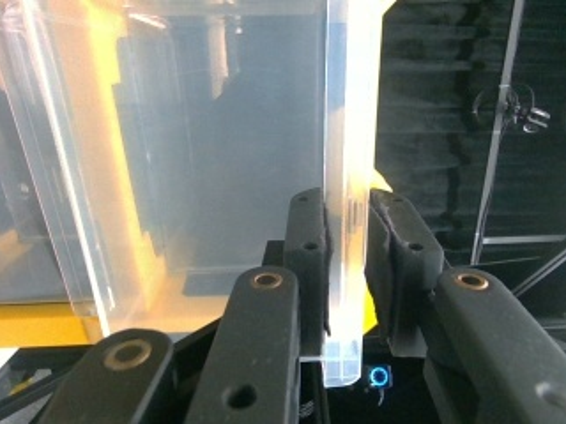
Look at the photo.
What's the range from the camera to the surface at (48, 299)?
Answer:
roughly 17.3 centimetres
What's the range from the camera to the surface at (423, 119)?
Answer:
roughly 195.0 centimetres
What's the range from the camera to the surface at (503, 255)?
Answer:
roughly 215.4 centimetres
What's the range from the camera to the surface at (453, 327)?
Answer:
roughly 6.2 centimetres
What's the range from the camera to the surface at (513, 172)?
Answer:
roughly 203.8 centimetres
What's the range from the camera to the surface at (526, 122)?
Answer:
roughly 182.2 centimetres
